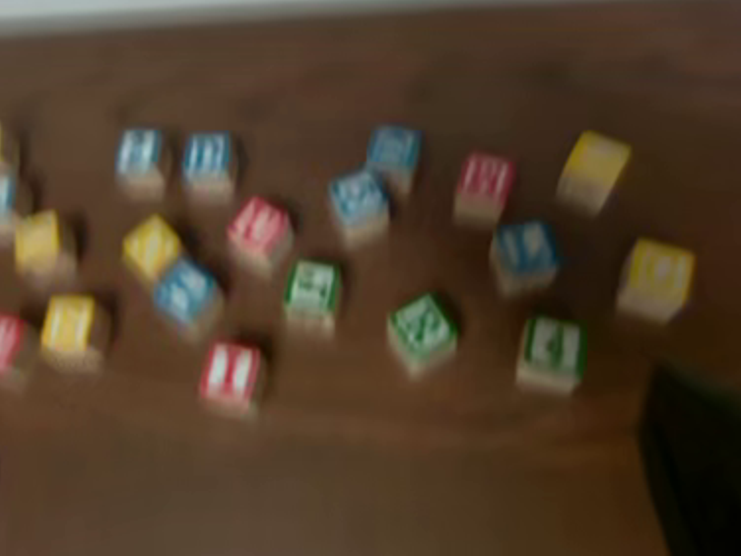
Query: From the camera's viewpoint, on which side of the wooden cube located at (661, 263) is the yellow-topped cube located at (152, 243) not located: left or right?
Result: Right
Query: To wedge a folded napkin into the gap between the yellow-topped cube located at (152, 243) and the wooden cube located at (661, 263), which side of the yellow-topped cube located at (152, 243) should it go against, from the camera's view: left or right?
Result: Right
Query: Reading the picture downward from its upper edge, which comes last, the block located at (600, 158) or the yellow-topped cube located at (152, 243)?
Result: The yellow-topped cube
Query: For someone being photographed and looking back at this camera, is the block located at (600, 158) on their right or left?
Result: Left
Query: If pixel rows were numbered from the bottom of the photo upward, which of the block located at (600, 158) or the yellow-topped cube located at (152, 243) would sit on a lower-numbered row?
Result: The yellow-topped cube
